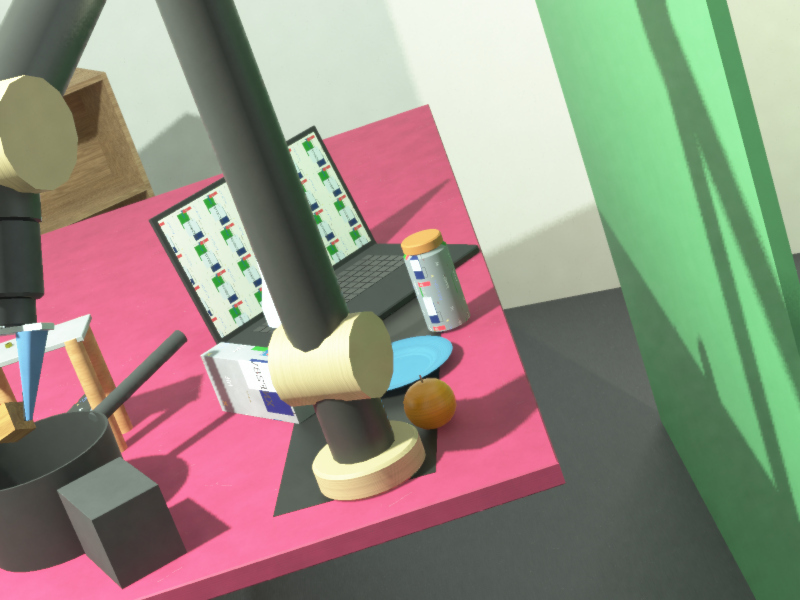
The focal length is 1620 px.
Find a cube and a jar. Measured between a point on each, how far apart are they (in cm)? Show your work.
Cube: at (13, 422), depth ≈ 138.3 cm
Jar: at (435, 281), depth ≈ 221.7 cm
Difference in the image plane ≈ 40.0 cm
Depth difference = 221.7 − 138.3 = 83.4 cm
Distance = √(difference in the image plane² + depth difference²) = √(40.0² + 83.4²) = 92.5 cm
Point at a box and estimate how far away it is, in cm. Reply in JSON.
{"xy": [122, 522], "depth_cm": 184.0}
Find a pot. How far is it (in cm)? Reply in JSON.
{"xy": [50, 446], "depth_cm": 212.4}
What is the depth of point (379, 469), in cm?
184.9
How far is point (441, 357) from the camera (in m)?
2.143
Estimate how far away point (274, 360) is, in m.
1.848
